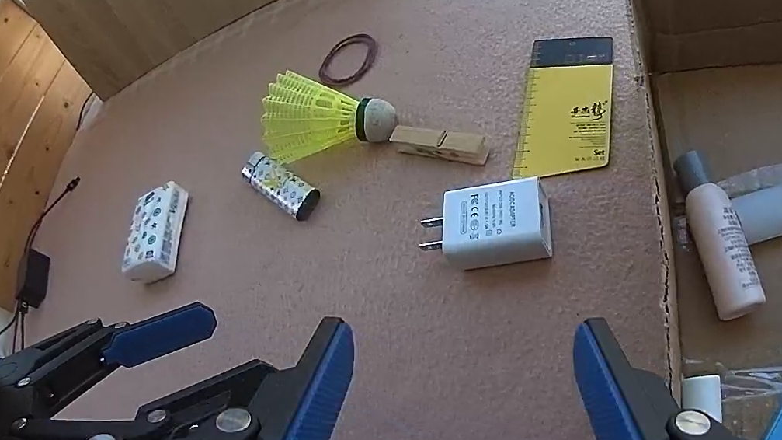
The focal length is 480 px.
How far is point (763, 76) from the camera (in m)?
0.209
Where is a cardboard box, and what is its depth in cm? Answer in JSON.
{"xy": [745, 55], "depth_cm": 21.2}
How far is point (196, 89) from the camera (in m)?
0.454
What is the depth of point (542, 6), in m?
0.300
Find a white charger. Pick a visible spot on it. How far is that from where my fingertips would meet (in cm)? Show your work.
Where the fingertips would meet: pixel (465, 337), depth ≈ 12.9 cm
White charger: pixel (491, 223), depth ≈ 21.4 cm
Ahead = object depth - fingertip depth = 21.4 - 12.9 = 8.5 cm
Right of the fingertips ≈ 1.2 cm
Down from the fingertips ≈ -2.8 cm
Distance = √(ahead² + right² + down²) = √(8.5² + 1.2² + (-2.8)²) = 9.0 cm
